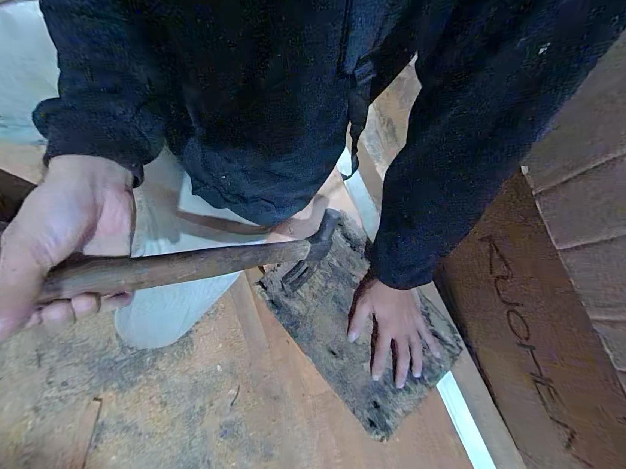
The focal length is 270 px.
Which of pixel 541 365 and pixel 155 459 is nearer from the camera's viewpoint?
pixel 541 365

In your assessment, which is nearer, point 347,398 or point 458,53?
point 458,53

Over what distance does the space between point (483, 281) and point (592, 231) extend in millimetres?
217

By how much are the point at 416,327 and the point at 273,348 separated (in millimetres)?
265

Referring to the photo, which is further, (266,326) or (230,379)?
(230,379)

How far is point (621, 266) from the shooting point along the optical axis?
0.235 metres

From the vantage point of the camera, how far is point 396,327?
0.387 metres

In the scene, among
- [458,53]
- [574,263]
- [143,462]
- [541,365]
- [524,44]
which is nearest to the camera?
[524,44]

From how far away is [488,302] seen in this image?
444 mm

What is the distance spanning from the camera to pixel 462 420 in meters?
0.485

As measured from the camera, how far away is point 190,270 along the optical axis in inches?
10.41

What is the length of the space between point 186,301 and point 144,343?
0.290 ft

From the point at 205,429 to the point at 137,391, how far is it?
0.184 m

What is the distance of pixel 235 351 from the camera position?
2.145 feet

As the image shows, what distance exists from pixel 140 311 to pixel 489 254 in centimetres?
53.1

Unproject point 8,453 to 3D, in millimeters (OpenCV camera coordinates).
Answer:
(-687, 495, 604)

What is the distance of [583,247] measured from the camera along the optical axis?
256mm

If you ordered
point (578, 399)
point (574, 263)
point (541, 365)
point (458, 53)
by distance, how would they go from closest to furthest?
point (458, 53)
point (574, 263)
point (578, 399)
point (541, 365)

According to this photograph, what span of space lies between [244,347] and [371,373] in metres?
0.369

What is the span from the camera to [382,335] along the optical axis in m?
0.390

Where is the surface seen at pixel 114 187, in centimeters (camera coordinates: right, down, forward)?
(-16.1, -3.8, 21.7)

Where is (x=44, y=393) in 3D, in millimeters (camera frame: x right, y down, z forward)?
(-634, 376, 632)

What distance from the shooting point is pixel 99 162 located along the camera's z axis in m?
0.211
